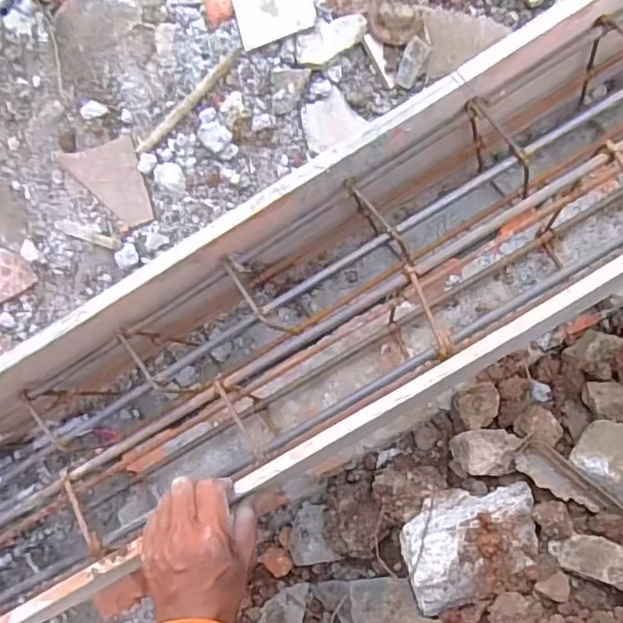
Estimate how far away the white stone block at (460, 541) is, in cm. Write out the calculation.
Edge pixels: (405, 564), (534, 522)
Real size ~ 14.1 cm
Size in pixels = sqrt((534 - 405)**2 + (564 - 522)**2) = 136 px
Focal length ~ 570 px
Distance from the camera = focal length * real size / size in pixels = 570 * 14.1 / 136 = 59.1 cm
